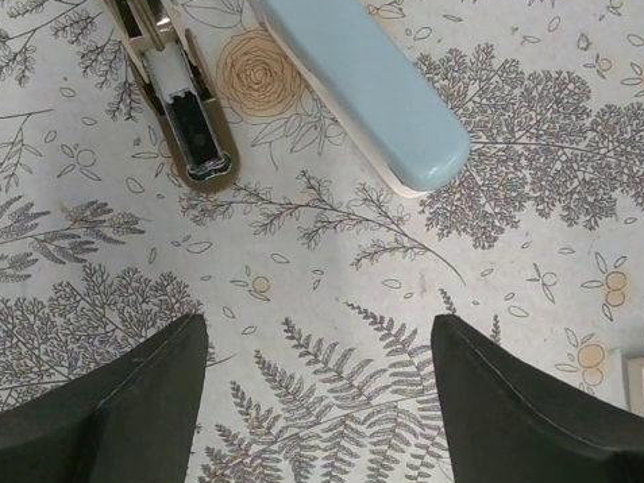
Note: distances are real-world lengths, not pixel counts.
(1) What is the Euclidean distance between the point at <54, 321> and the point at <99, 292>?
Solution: The actual distance between the point at <54, 321> and the point at <99, 292> is close to 2.4 cm.
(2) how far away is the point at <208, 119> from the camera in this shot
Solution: The range from the camera to the point at <208, 119> is 24.4 cm.
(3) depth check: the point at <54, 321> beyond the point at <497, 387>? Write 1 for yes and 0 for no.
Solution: 1
